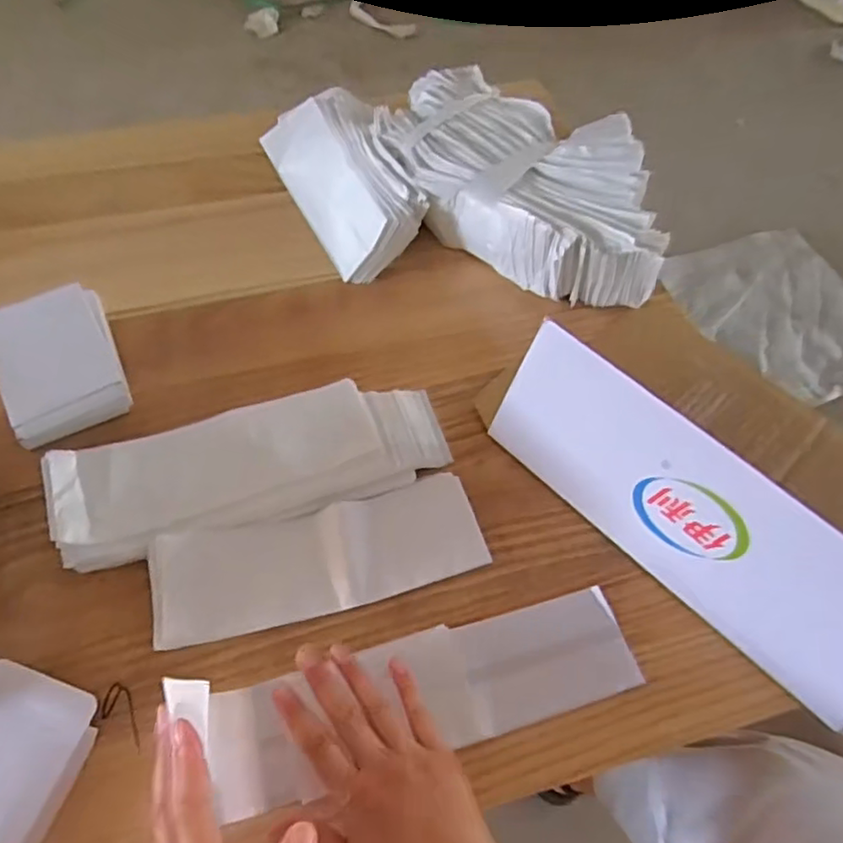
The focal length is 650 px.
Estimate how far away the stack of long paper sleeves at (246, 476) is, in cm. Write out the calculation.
Edges: (48, 517), (439, 422)
Real span ≈ 32.8 cm
Span in pixels = sqrt((439 - 48)^2 + (517 - 422)^2) = 402 px
Distance = focal length * real span / span in pixels = 650 * 32.8 / 402 = 53.0 cm
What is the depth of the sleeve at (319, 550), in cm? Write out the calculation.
Edges: (151, 599), (478, 524)
Real span ≈ 25.9 cm
Span in pixels = sqrt((478 - 151)^2 + (599 - 524)^2) = 335 px
Distance = focal length * real span / span in pixels = 650 * 25.9 / 335 = 50.3 cm
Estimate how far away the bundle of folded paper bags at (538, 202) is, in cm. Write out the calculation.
Edges: (414, 176), (648, 176)
Real span ≈ 24.0 cm
Span in pixels = 648 - 414 = 234 px
Distance = focal length * real span / span in pixels = 650 * 24.0 / 234 = 66.7 cm
